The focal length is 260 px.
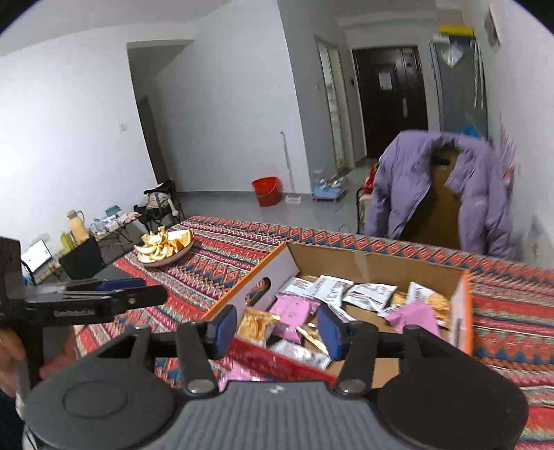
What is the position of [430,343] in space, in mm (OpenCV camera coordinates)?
(53, 33, 75)

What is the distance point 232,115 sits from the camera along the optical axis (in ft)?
9.398

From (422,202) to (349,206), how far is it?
1705mm

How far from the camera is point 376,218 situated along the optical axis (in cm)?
123.8

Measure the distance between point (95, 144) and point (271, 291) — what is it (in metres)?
2.658

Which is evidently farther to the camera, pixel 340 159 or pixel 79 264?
pixel 340 159

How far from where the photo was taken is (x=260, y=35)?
208.3 cm

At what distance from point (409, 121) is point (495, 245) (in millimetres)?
3765

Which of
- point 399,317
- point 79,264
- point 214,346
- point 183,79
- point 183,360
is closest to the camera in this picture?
point 183,360

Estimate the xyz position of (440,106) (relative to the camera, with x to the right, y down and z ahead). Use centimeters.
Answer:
(167.6, -149.4, 195.9)

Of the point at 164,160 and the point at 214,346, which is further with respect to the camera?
the point at 164,160

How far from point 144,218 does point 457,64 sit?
3.503 meters

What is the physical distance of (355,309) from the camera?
0.391m

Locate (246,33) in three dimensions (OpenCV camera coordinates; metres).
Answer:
(-0.370, -2.470, 2.135)

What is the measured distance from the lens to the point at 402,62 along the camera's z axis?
10.067 ft

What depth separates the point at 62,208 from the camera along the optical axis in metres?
1.810

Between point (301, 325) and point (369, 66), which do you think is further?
point (369, 66)

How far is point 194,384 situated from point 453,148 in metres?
1.136

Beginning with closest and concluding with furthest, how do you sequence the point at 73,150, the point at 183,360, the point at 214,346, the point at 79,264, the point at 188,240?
the point at 183,360 → the point at 214,346 → the point at 188,240 → the point at 79,264 → the point at 73,150

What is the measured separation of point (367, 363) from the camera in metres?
0.067

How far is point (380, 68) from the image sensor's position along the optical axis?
331.9 cm

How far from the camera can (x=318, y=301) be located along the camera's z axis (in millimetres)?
398

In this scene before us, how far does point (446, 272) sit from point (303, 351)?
0.246 meters
